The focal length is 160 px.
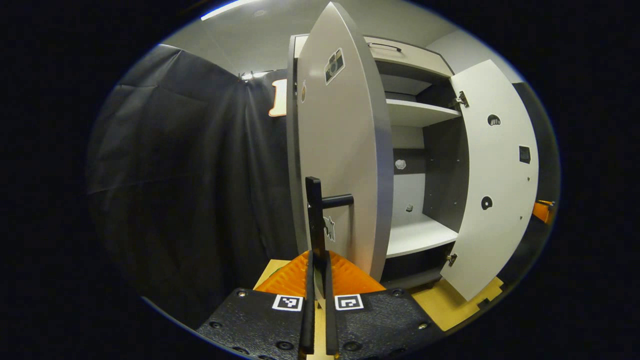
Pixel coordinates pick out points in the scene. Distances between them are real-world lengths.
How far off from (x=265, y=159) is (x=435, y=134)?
0.866m

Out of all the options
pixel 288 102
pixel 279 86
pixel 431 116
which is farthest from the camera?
pixel 279 86

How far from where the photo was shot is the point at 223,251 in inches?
24.05

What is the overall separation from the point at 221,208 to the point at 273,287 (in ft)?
2.453

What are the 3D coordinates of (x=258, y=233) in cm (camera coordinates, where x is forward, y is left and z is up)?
(91.9, 38.9, -37.5)

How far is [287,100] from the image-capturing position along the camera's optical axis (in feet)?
0.969

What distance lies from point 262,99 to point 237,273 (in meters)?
1.180

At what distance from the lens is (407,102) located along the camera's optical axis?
302 mm

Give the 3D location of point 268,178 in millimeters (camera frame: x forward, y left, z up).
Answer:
(899, 298, 21)

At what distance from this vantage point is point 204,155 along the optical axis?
576 millimetres

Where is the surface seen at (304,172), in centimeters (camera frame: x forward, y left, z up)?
(28.4, 2.8, 1.8)

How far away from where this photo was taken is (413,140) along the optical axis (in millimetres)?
555

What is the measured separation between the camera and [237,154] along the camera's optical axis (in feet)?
2.659

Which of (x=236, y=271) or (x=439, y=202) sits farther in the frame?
(x=236, y=271)

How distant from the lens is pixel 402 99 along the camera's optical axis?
53.1 cm

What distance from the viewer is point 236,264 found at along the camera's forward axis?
66.7 centimetres

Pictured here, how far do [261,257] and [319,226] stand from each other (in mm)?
993

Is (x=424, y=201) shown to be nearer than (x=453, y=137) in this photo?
No

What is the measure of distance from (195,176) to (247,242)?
51.9 centimetres

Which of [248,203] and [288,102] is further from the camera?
[248,203]

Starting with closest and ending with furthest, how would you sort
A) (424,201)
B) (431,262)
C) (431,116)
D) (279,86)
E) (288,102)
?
(288,102)
(431,116)
(431,262)
(424,201)
(279,86)

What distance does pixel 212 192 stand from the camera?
0.621 meters

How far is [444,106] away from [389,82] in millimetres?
222
